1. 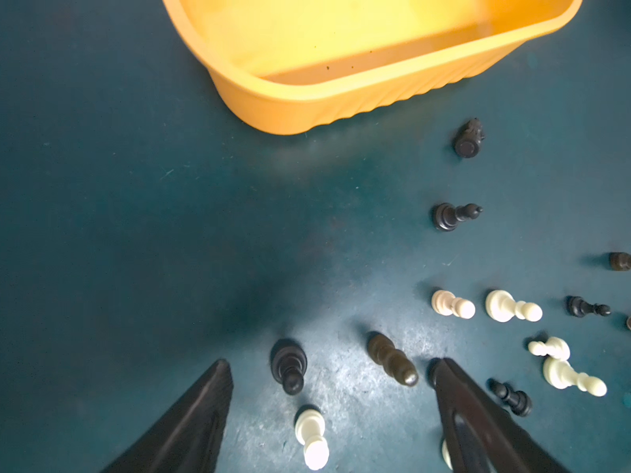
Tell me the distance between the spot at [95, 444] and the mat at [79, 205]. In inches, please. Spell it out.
Five inches

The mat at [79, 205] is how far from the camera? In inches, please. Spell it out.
Six inches

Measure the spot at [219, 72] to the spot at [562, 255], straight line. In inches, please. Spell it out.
Eleven inches

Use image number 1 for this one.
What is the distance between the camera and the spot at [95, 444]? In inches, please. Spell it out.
Six inches

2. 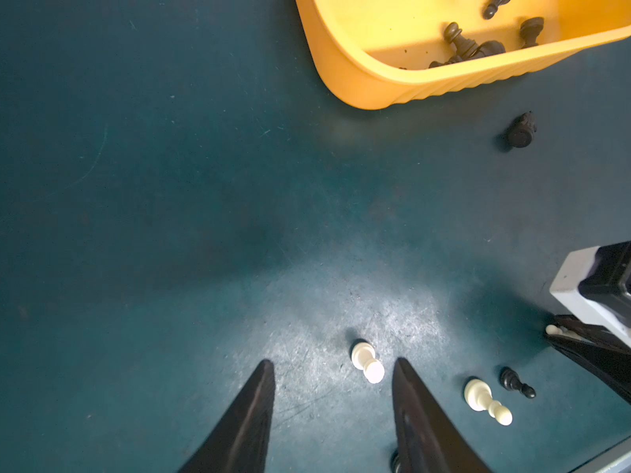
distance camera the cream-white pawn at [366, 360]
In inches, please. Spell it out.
Seven inches

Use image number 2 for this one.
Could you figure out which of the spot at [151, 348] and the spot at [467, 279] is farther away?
The spot at [467, 279]

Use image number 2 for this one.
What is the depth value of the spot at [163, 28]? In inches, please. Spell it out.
Seven inches

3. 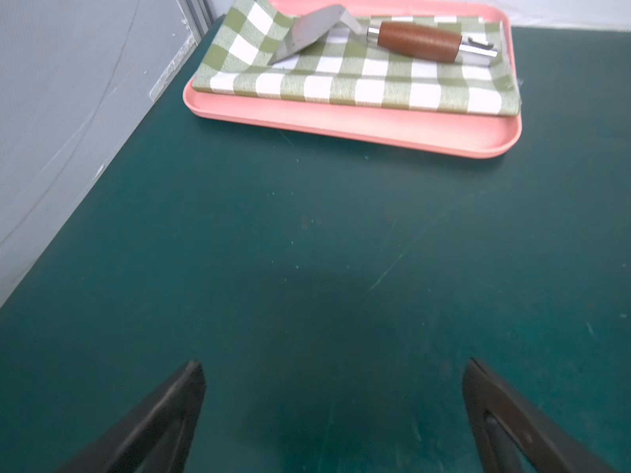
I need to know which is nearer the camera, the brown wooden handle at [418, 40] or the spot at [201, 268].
The spot at [201, 268]

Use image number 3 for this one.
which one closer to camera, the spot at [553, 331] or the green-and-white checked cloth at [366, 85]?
The spot at [553, 331]

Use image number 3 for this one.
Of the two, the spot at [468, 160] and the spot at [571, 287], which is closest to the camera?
The spot at [571, 287]

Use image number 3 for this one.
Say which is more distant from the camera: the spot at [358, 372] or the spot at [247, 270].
The spot at [247, 270]

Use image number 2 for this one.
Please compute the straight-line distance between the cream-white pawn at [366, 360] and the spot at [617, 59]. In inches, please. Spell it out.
Fourteen inches

